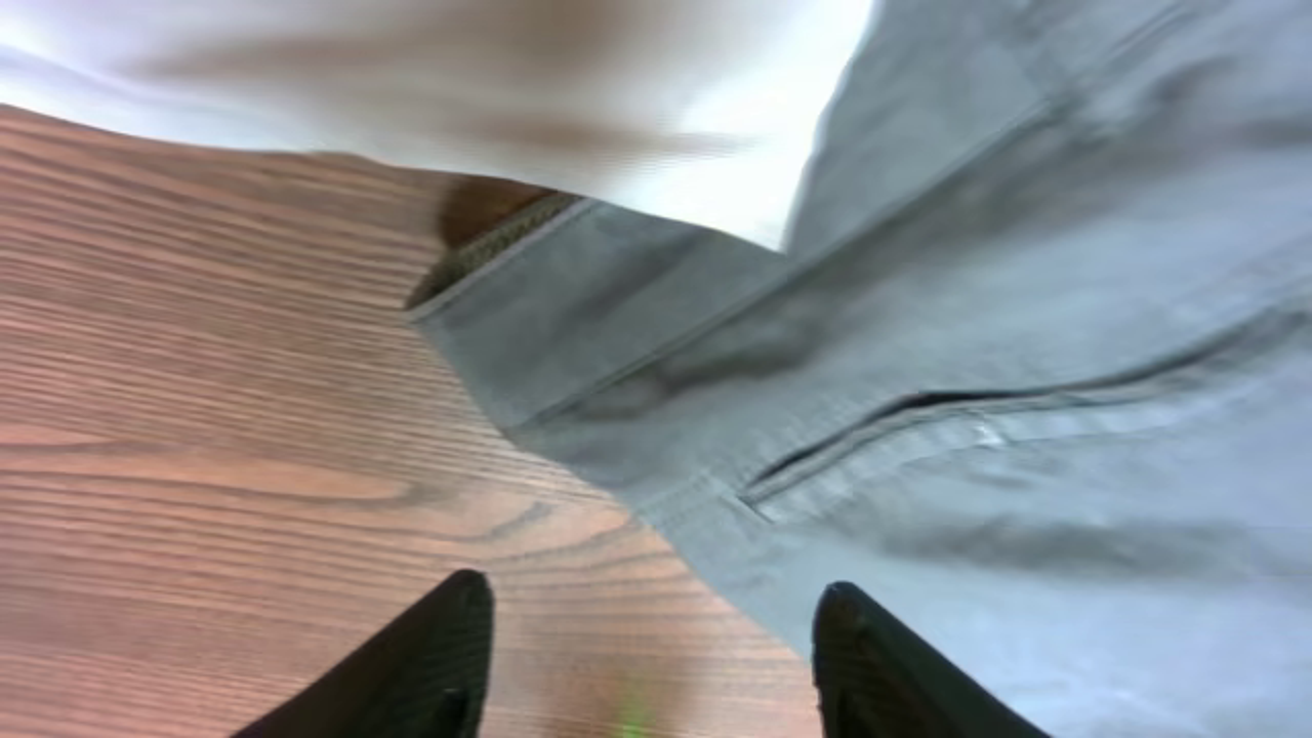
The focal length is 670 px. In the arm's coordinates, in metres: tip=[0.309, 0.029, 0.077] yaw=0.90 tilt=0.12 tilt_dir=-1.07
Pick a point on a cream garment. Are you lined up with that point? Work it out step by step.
Cream garment: pixel (640, 103)
Where the gripper would land: (670, 333)
Error right in the image ≈ -0.004 m
Error up in the image ≈ 0.060 m
Image right, in the arm's axes = (cos(yaw), sin(yaw)) = (cos(0.90), sin(0.90)) = (0.622, 0.783)
Image up, in the arm's axes = (-sin(yaw), cos(yaw)) = (-0.783, 0.622)
Move = error right × image right + error up × image up = -0.004 × (0.622, 0.783) + 0.060 × (-0.783, 0.622) = (-0.049, 0.034) m
Goal = tip + move = (0.309, 0.029) + (-0.049, 0.034) = (0.260, 0.063) m
Length of the move = √((-0.049)² + 0.034²) = 0.060 m
Lined up (within 0.02 m)? 0.060 ≥ 0.02, so no
